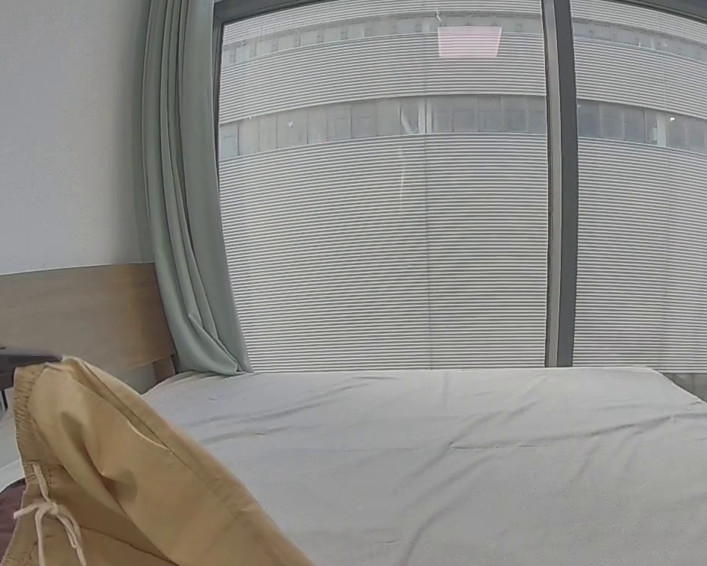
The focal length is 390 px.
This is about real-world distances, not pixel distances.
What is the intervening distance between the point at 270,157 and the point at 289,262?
451mm

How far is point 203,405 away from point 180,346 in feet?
1.573

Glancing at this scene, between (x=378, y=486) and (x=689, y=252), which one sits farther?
(x=689, y=252)

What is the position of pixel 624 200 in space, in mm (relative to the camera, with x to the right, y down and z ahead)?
(1001, -376, 1280)

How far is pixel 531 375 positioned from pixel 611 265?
0.550 metres

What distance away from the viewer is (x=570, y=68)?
1283 mm

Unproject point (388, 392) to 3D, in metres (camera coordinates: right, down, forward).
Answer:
(0.104, 0.332, 1.163)

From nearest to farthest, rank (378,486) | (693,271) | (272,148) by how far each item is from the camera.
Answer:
(378,486) → (693,271) → (272,148)

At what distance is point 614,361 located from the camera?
1275mm

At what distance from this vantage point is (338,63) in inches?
64.29

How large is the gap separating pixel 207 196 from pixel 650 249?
173.0cm

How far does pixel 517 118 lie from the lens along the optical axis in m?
1.478

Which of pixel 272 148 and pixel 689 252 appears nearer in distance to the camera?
pixel 689 252

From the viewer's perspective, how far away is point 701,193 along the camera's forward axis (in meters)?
1.197

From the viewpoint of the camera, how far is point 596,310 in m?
1.301

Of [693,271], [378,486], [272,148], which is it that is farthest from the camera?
[272,148]

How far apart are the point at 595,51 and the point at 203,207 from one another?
164.4 centimetres

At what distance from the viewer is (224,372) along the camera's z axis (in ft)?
5.064

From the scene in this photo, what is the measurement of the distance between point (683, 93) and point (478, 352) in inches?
55.96

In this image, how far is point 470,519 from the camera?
18.66 inches

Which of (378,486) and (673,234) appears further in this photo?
(673,234)

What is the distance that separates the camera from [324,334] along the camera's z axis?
1.640 metres

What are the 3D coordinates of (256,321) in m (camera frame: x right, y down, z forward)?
(-0.419, 0.154, 1.703)
